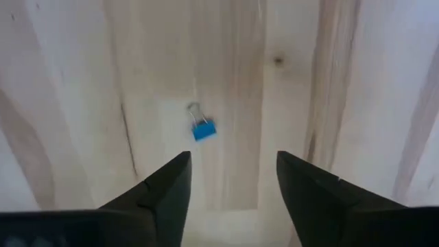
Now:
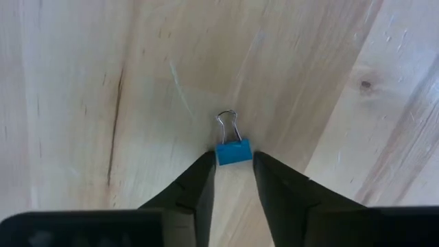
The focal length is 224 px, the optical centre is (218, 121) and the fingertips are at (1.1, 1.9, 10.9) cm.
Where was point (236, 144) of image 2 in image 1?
[204, 123]
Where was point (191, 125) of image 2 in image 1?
[174, 119]
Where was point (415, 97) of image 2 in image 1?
[316, 61]
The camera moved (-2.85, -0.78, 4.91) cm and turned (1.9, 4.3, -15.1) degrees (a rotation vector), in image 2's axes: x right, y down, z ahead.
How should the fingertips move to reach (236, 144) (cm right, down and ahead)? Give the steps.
Match in image 1: (204, 123)
Lens distortion: small
With the camera's turn undone = (204, 123) rotated by (-1.9, -4.3, 15.1) degrees = (186, 124)
Parallax in x = 186 - 236 = -50 px
Pixels from centre = 186 - 218 = -32 px
Depth = (focal length · move right - pixels from centre · move ahead) / parallax = (224 · (-2.85) - (-32) · 4.91) / (-50) = (-638.4 - (-157.12)) / (-50) = -481.28 / (-50) = 9.6 cm
Right of the camera = (x - centre x) · depth / focal length = (236 - 218) · 9.6 / 224 = 0.8 cm
Down from the camera = (y - centre y) · depth / focal length = (144 - 121) · 9.6 / 224 = 1.0 cm
From the fingertips = (right, down, depth) - fingertips = (0.8, 1.0, 9.6) - (1.1, 1.9, 10.9) = (-0.3, -0.9, -1.3) cm
Between the fingers? maybe
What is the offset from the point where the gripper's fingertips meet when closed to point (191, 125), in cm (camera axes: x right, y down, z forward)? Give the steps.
Match in image 1: (174, 119)
Lens distortion: small
With the camera's turn undone = (174, 119) rotated by (-1.9, -4.3, 15.1) degrees = (158, 113)
Parallax in x = 158 - 191 = -33 px
Pixels from centre = 158 - 218 = -60 px
Depth = (focal length · move right - pixels from centre · move ahead) / parallax = (224 · (-2.85) - (-60) · 4.91) / (-33) = (-638.4 - (-294.6)) / (-33) = -343.8 / (-33) = 10.4 cm
Right of the camera = (x - centre x) · depth / focal length = (191 - 218) · 10.4 / 224 = -1.3 cm
Down from the camera = (y - centre y) · depth / focal length = (125 - 121) · 10.4 / 224 = 0.2 cm
From the fingertips = (right, down, depth) - fingertips = (-1.3, 0.2, 10.4) - (1.1, 1.9, 10.9) = (-2.4, -1.7, -0.5) cm
Between the fingers? maybe
